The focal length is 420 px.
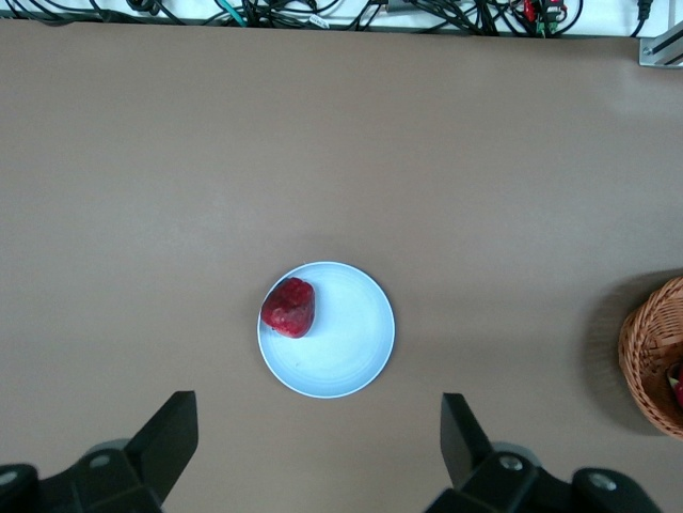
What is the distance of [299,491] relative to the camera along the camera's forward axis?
627 millimetres

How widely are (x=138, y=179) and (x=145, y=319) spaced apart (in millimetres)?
211

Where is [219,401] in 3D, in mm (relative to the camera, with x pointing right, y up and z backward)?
(-190, -212, -624)

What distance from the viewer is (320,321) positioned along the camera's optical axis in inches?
24.42

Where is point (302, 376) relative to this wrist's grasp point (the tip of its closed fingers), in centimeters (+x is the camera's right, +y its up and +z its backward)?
(-5.3, -10.9, -45.0)

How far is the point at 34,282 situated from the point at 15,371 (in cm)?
13.7

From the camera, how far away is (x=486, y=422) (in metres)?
0.630

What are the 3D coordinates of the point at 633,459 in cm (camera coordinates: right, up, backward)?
(44.5, -30.5, -63.3)

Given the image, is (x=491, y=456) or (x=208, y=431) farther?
(x=208, y=431)

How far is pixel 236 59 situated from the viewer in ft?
2.041

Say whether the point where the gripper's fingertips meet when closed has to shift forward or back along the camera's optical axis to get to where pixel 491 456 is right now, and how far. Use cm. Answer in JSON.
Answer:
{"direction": "back", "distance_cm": 5.1}

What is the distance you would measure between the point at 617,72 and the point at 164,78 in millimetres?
693

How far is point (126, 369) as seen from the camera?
622mm

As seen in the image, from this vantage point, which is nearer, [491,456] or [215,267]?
[491,456]

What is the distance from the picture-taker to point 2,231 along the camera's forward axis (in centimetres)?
61.8

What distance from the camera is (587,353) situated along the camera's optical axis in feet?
2.073

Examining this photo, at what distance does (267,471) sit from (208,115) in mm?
547

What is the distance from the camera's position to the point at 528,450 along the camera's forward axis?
2.071ft

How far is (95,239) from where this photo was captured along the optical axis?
620 mm

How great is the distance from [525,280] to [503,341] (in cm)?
9.9

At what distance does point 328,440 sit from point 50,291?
47.7 cm

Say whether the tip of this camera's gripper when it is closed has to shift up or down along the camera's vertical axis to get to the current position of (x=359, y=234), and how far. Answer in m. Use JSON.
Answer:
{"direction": "up", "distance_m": 0.102}

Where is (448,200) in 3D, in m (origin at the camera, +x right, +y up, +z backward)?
(0.158, 0.092, -0.628)

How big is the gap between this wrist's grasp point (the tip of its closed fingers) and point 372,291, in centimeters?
45.0
